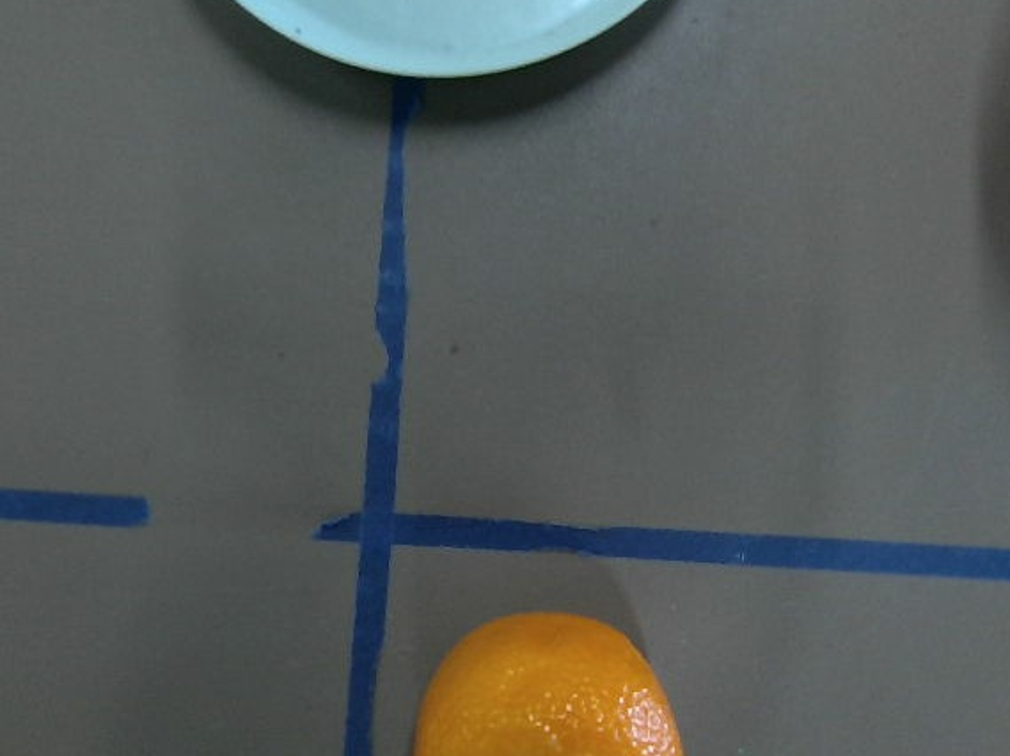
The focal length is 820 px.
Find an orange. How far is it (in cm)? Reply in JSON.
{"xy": [544, 696], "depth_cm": 20.9}
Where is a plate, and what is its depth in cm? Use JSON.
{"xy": [425, 4], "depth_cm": 26.3}
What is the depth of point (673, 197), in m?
0.26
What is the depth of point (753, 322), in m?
0.26
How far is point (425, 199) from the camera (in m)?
0.26
